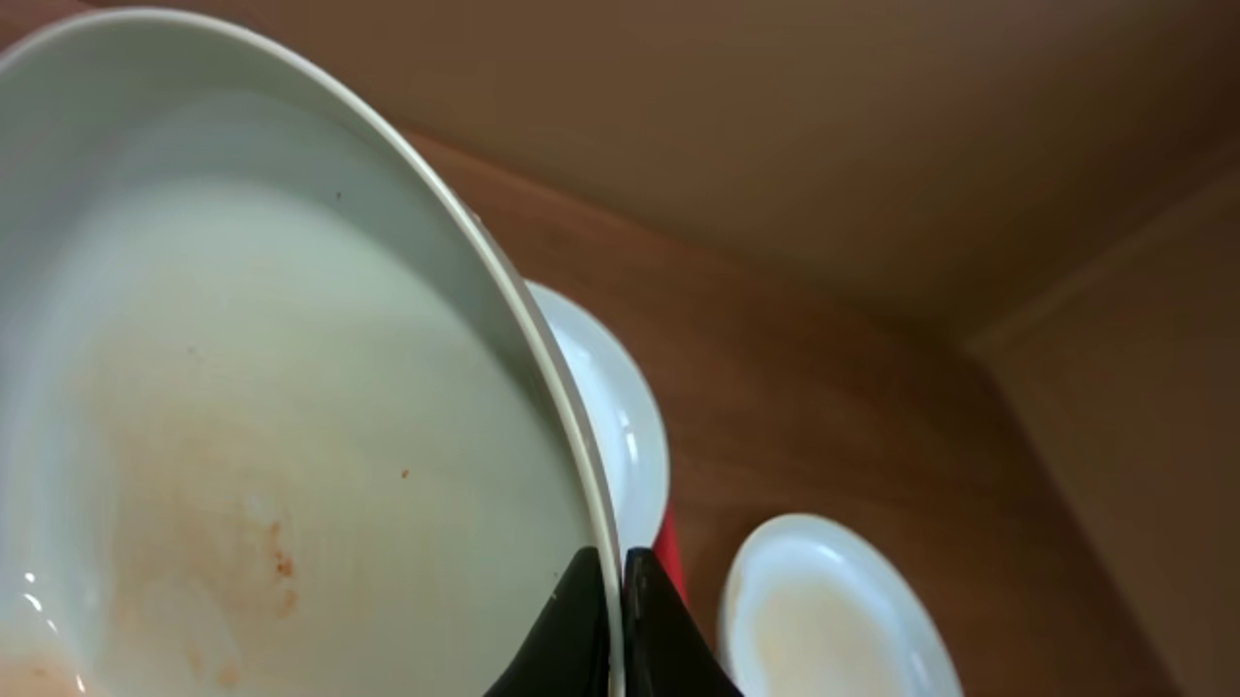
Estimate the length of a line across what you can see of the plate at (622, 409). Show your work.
Real size ≈ 14.3 cm
Edges: (578, 306), (658, 533)
Apparent size = √((658 − 578)² + (533 − 306)²) = 241 px
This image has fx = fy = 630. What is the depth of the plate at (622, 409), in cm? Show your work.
Depth = focal length × real size / apparent size = 630 × 14.3 / 241 = 37.4 cm
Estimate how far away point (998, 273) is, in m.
0.710
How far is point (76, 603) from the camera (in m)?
0.153
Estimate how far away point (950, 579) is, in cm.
49.5
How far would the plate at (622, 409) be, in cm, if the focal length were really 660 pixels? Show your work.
Depth = focal length × real size / apparent size = 660 × 14.3 / 241 = 39.2 cm
